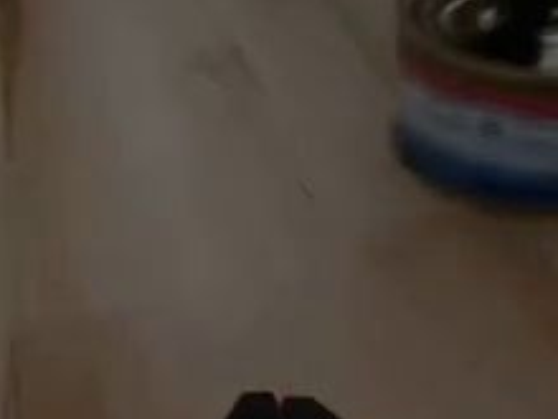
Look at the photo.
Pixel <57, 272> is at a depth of 21cm.
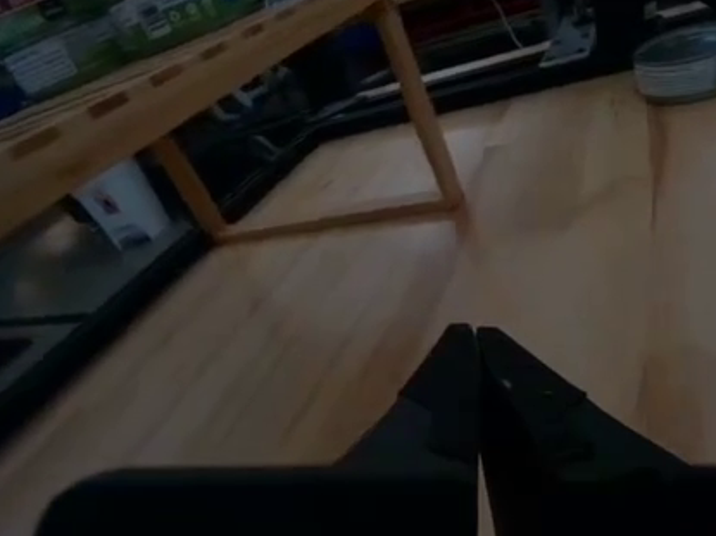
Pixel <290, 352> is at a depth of 33cm.
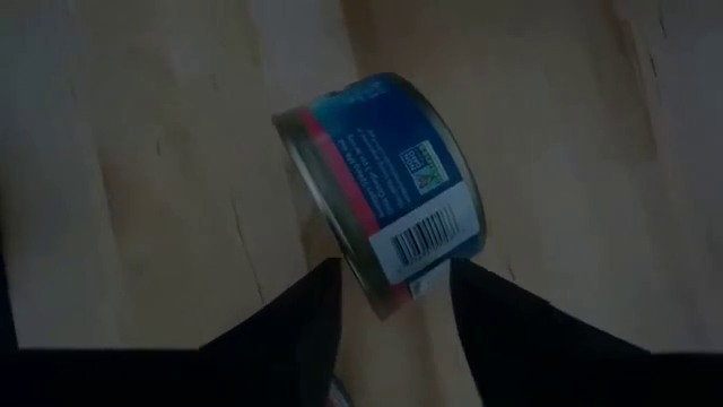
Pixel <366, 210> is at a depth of 9cm.
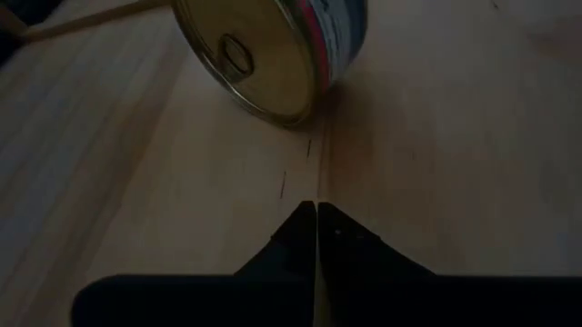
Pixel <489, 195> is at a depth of 10cm.
